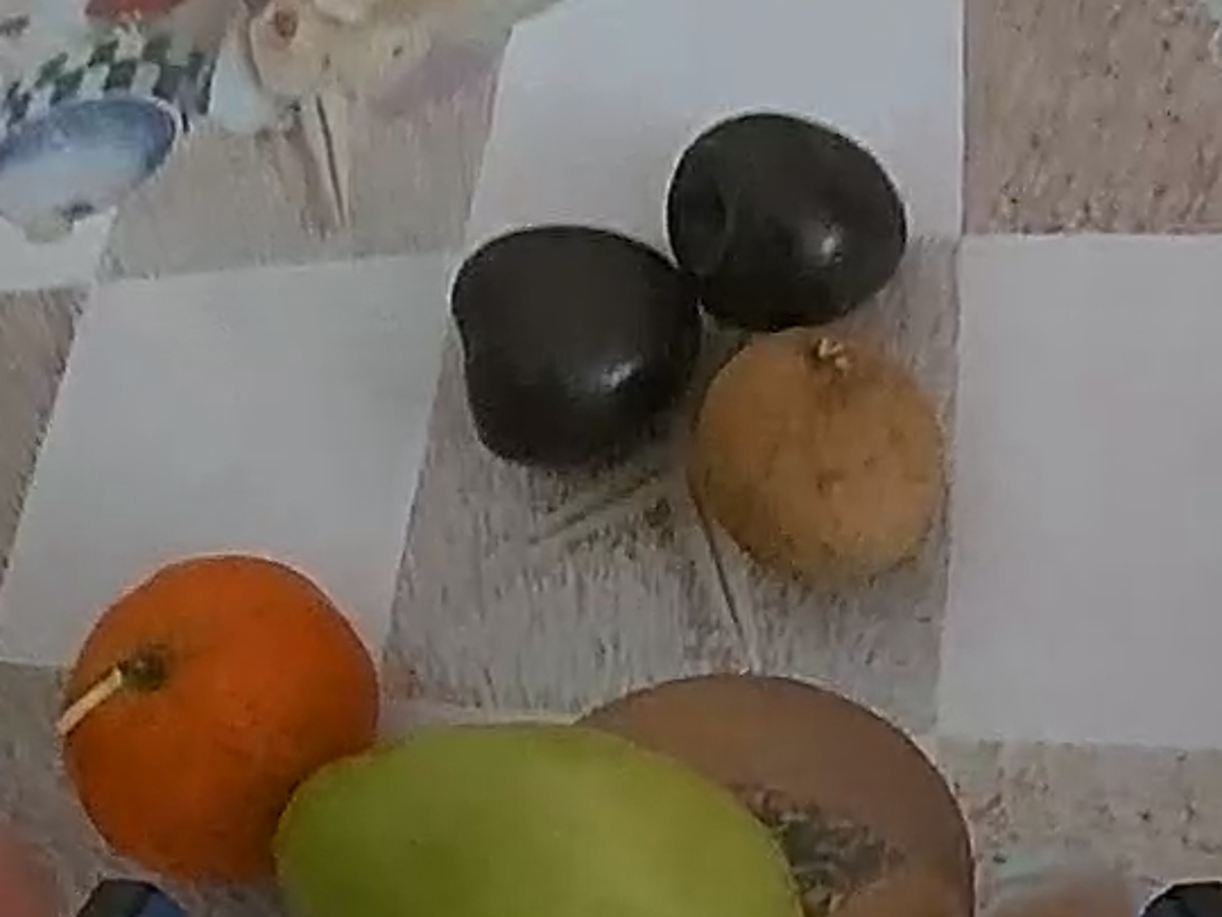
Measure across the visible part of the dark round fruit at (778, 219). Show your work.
Real span: about 2.7 cm
Endpoints: (667, 235), (902, 202)
Span in the image = sqrt((902 - 667)^2 + (235 - 202)^2) = 237 px
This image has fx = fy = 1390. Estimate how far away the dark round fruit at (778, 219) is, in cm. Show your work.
Depth = focal length * real span / span in the image = 1390 * 2.7 / 237 = 15.8 cm
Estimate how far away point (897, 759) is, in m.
0.14
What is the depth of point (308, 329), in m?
0.19
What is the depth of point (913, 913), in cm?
13.8
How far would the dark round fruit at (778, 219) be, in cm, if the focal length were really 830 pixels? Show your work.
Depth = focal length * real span / span in the image = 830 * 2.7 / 237 = 9.5 cm
